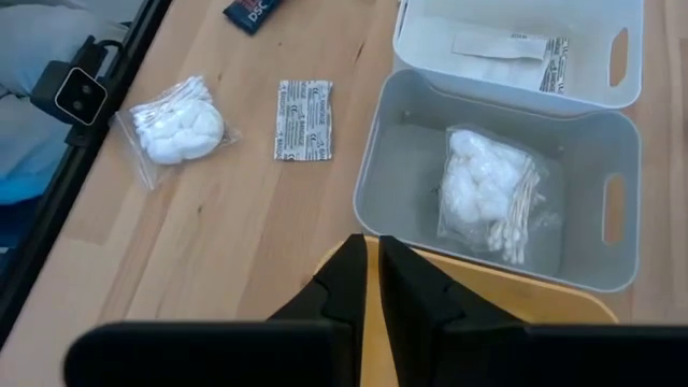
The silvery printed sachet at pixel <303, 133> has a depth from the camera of 13.8 in.
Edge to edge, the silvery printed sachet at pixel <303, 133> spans 2.2 in.
